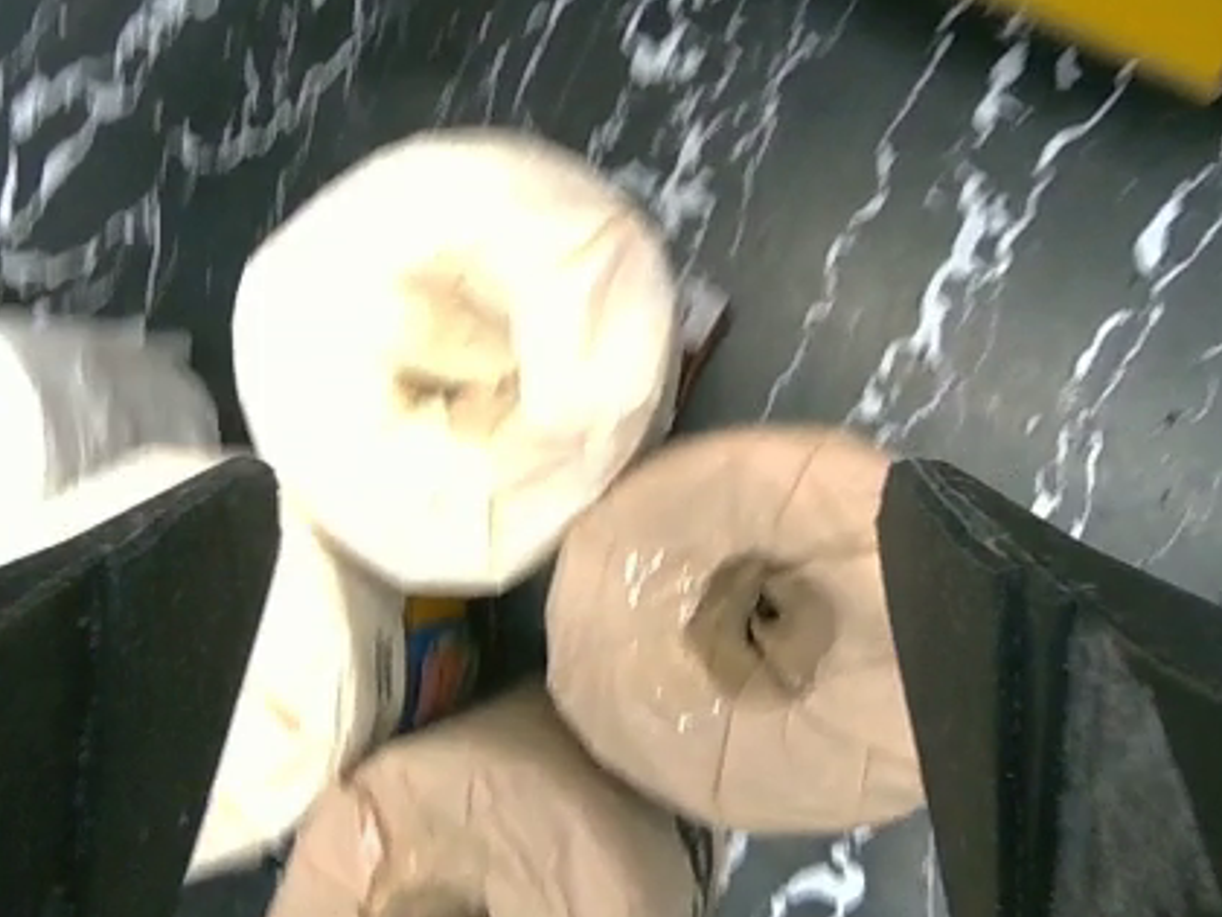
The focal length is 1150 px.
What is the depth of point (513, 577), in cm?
28.7
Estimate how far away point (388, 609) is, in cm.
31.8
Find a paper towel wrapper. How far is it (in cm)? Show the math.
Pixel: (458, 353)
Opposite edges: (309, 505), (604, 180)
Size in pixels = sqrt((604 - 309)^2 + (505 - 180)^2) = 439 px
Physical size: about 11.1 cm
Depth = focal length * physical size / size in pixels = 1150 * 11.1 / 439 = 29.1 cm
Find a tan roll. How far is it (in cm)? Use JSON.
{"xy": [478, 889], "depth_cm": 27.8}
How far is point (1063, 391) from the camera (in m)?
0.377
